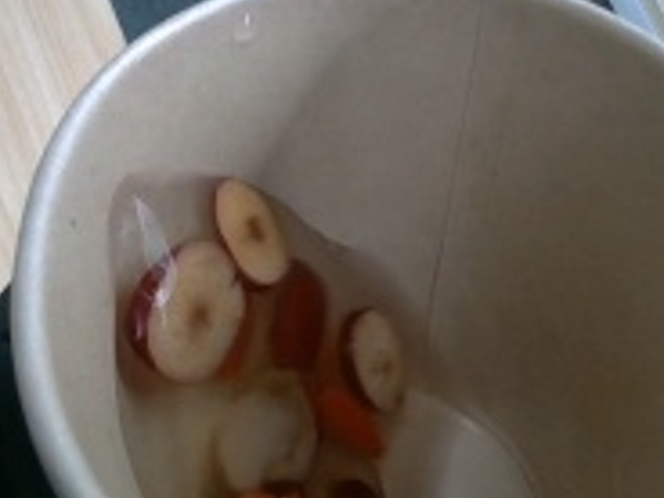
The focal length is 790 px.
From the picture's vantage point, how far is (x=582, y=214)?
0.337 feet

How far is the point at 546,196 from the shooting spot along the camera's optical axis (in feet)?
0.353

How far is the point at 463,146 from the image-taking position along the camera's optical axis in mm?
112

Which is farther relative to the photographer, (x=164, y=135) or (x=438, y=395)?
(x=438, y=395)

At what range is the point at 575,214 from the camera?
104mm

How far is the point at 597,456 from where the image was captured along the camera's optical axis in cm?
10.8

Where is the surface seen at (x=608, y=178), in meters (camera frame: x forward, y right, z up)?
(0.096, 0.034, 0.009)

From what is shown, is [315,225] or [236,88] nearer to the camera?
[236,88]

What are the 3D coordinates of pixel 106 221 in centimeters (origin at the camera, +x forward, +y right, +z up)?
(8.5, -2.5, 0.3)

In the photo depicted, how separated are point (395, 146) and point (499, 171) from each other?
1.6cm

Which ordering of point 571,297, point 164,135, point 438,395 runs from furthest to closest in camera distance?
1. point 438,395
2. point 571,297
3. point 164,135

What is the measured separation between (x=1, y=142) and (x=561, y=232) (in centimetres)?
36.1

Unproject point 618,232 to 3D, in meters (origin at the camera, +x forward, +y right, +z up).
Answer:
(0.097, 0.035, 0.002)

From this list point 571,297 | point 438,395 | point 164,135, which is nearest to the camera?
point 164,135

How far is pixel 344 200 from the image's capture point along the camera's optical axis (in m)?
0.123

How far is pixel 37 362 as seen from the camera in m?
0.066

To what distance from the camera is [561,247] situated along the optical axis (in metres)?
0.110

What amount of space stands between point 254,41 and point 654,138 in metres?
0.048

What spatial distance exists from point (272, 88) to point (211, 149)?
0.011m

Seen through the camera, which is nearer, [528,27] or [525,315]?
[528,27]

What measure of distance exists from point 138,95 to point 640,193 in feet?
0.193

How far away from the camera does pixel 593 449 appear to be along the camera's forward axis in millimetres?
109

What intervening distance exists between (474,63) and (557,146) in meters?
0.015
